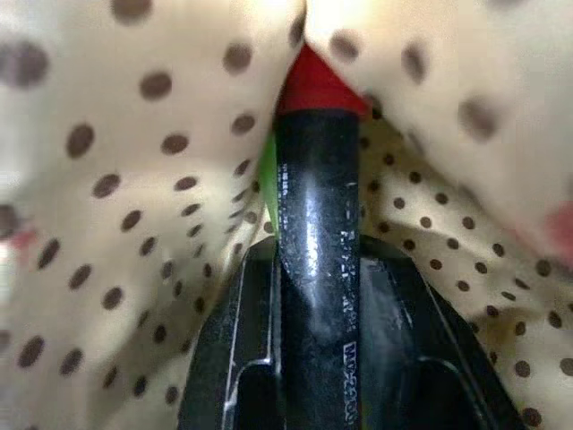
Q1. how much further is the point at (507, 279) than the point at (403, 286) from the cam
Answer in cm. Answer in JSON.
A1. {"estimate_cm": 3.6}

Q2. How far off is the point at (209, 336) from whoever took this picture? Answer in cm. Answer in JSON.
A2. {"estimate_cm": 6.5}

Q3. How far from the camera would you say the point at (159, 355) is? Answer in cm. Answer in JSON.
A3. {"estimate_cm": 9.0}

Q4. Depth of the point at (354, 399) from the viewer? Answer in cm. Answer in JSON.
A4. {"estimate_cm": 7.8}

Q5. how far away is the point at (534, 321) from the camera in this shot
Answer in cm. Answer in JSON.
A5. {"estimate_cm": 10.1}

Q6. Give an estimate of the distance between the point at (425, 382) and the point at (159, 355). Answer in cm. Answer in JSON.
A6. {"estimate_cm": 6.4}

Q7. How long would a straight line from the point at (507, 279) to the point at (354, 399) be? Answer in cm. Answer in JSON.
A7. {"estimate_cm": 6.4}

